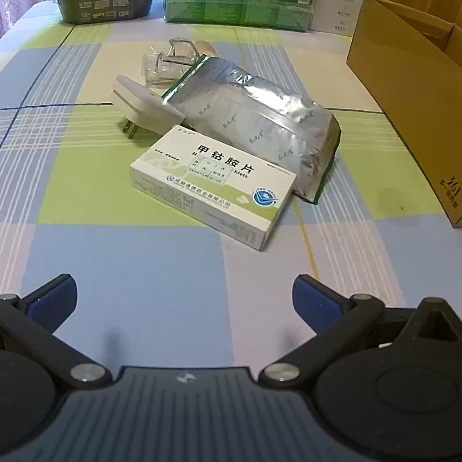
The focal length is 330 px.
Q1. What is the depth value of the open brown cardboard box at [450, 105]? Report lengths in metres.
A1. 0.250 metres

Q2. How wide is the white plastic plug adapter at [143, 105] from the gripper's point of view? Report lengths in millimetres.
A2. 32 millimetres

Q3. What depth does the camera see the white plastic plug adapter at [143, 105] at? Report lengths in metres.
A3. 0.281 metres

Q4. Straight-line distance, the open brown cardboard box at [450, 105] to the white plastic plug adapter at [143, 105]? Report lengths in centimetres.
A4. 31.0 centimetres

